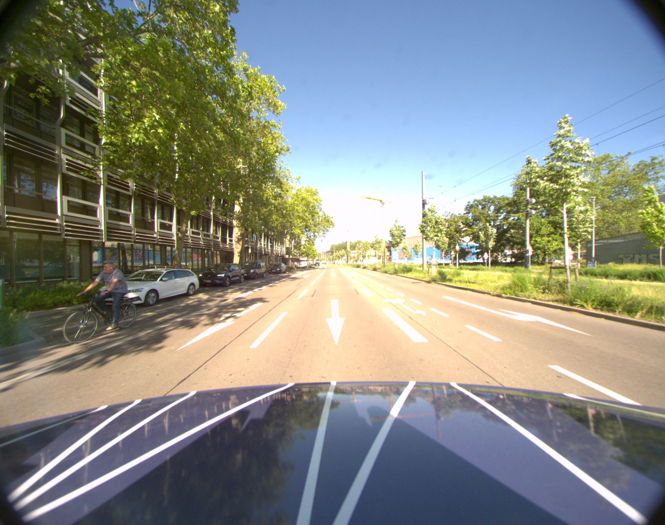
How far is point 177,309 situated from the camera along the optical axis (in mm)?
9362

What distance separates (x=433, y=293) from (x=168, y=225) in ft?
87.8

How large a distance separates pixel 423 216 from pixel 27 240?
92.1ft

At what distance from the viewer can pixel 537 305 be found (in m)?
7.19

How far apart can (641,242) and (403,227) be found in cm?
3148

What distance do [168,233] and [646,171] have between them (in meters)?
71.1

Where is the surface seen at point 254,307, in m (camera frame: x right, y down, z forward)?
(-3.10, 1.65, 9.11)

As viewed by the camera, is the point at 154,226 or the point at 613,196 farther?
the point at 613,196

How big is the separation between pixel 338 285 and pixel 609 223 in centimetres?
5500

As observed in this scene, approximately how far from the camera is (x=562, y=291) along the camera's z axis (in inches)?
316

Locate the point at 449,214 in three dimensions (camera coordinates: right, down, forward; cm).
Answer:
(2879, -1266, 5830)

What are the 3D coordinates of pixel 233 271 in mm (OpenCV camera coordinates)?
(-7321, 476, 16970)

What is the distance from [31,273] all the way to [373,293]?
2829cm

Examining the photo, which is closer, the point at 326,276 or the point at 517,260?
the point at 326,276

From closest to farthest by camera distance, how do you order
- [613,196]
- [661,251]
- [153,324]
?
1. [153,324]
2. [661,251]
3. [613,196]

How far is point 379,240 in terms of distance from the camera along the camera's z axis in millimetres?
38309

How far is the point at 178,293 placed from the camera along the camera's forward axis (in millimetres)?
11090

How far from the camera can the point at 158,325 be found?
6923 mm

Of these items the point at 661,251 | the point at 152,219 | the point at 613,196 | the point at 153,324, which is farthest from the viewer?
the point at 613,196

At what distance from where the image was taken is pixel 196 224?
30.2 m

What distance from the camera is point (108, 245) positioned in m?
18.5

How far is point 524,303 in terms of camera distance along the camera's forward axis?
7511 mm

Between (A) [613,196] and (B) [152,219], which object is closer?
(B) [152,219]
